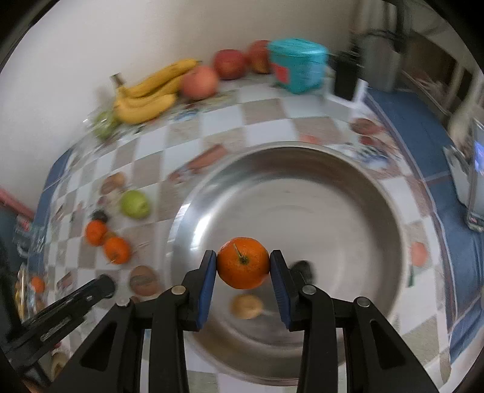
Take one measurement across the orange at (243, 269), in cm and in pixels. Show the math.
Actual size ≈ 3.5 cm
Opposite edges: (243, 237), (243, 289)
Apparent size = 289 - 237 = 52 px
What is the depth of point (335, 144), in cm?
21.0
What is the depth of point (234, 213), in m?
0.201
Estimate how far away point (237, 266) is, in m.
0.113
